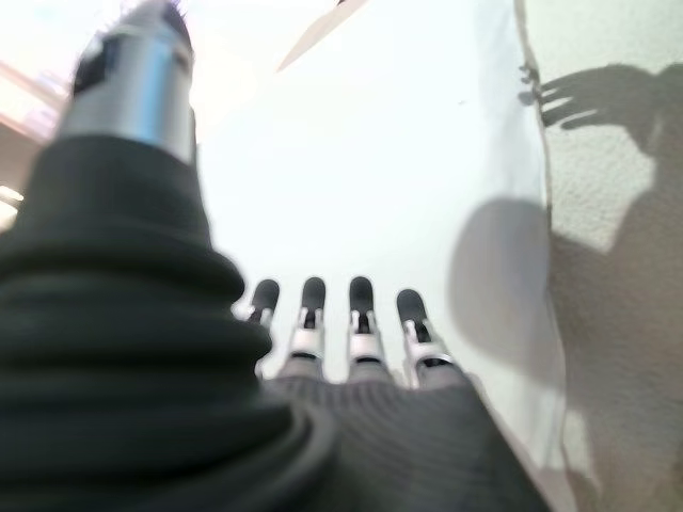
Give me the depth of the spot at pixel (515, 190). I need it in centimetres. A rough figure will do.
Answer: 34
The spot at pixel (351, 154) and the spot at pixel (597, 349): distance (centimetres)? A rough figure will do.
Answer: 37
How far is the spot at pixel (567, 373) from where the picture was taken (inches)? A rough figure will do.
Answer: 11
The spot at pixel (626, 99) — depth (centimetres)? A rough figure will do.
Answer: 34
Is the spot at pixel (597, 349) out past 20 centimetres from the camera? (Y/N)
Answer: Y
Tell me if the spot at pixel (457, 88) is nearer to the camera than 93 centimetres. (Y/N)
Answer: Y
